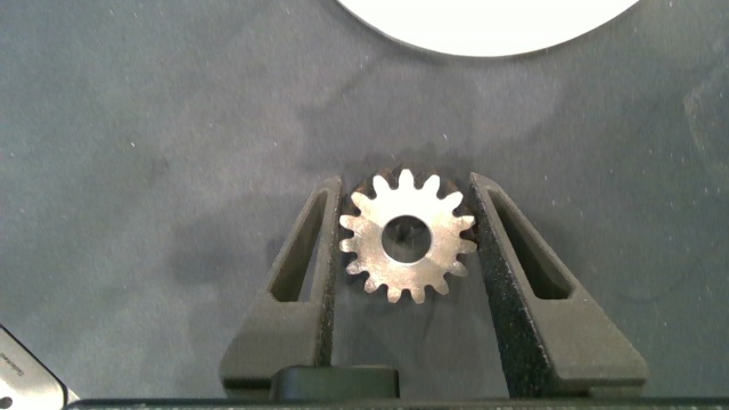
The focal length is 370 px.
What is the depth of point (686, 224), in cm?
12.2
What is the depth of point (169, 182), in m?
0.137
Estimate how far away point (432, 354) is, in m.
0.143
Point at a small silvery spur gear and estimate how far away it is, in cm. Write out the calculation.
Position in the image: (411, 203)
Opposite edges: (404, 169), (410, 293)
Size in pixels = sqrt((410 - 404)**2 + (293 - 169)**2) = 124 px
Physical size ~ 3.5 cm
Depth = focal length * physical size / size in pixels = 370 * 3.5 / 124 = 10.4 cm
